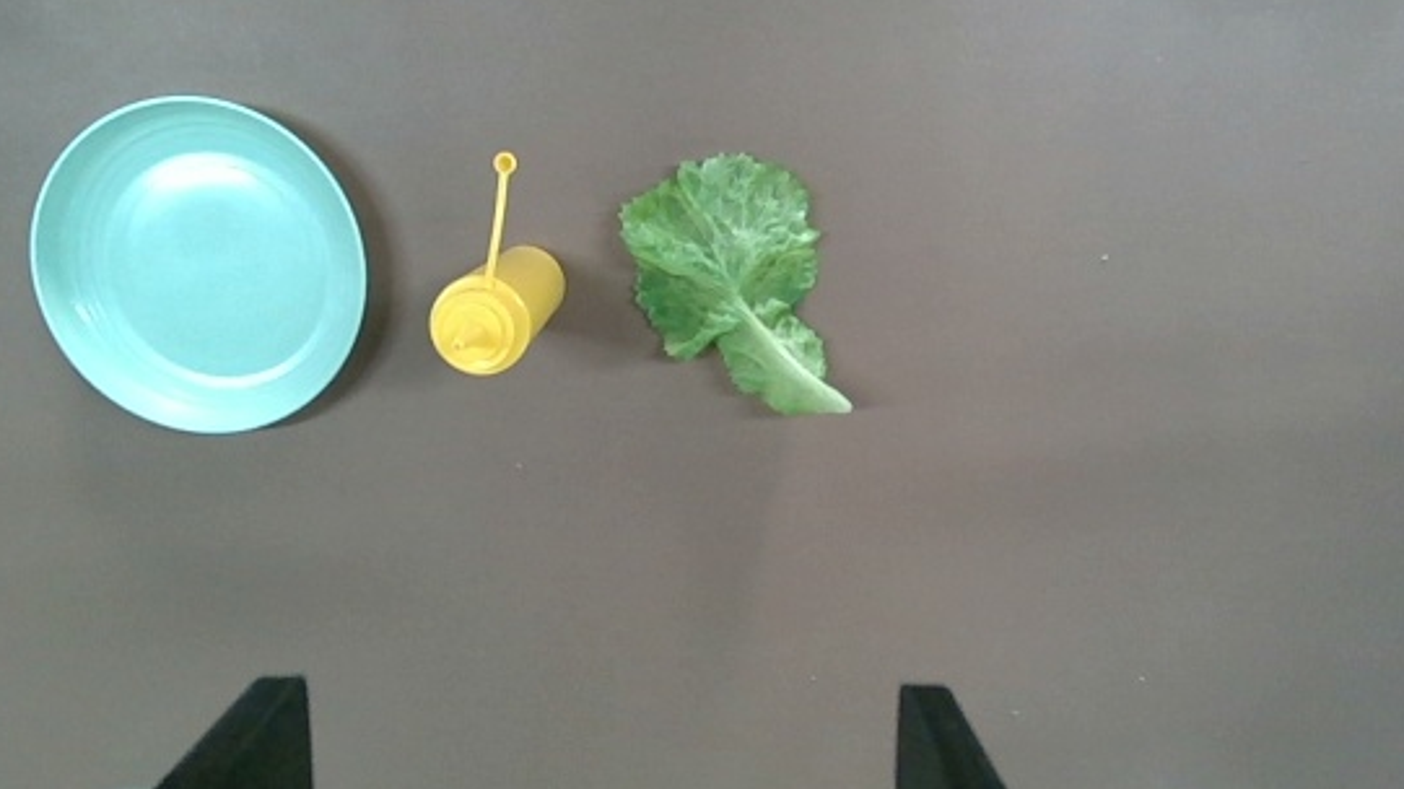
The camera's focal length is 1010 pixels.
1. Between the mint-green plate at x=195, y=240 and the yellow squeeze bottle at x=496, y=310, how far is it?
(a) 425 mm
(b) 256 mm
b
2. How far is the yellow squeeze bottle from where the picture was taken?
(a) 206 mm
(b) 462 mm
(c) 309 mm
b
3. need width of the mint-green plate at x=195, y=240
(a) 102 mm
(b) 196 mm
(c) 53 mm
b
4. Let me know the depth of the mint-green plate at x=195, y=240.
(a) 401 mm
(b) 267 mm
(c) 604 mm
c
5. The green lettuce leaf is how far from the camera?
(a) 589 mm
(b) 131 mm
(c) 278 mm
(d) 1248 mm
a
